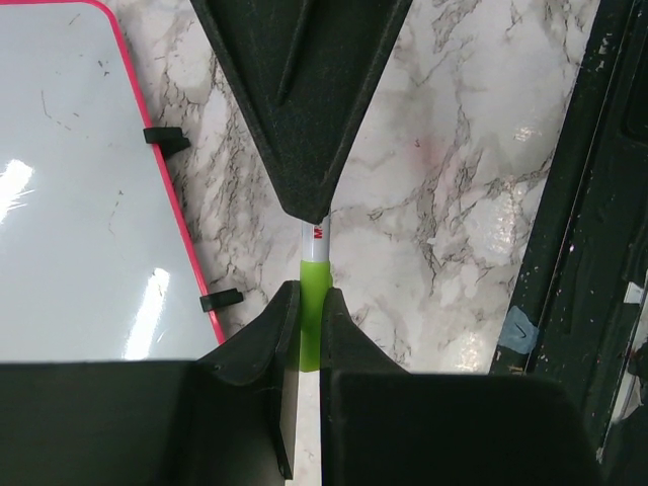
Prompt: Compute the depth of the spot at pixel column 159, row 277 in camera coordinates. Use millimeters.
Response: Its depth is about 317 mm.

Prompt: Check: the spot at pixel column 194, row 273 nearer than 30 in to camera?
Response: yes

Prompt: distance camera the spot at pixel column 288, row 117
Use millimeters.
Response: I'd estimate 115 mm.

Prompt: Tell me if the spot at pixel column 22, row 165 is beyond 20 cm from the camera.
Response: yes

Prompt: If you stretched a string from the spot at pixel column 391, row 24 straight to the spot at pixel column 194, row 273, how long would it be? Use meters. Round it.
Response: My estimate is 0.27 m.

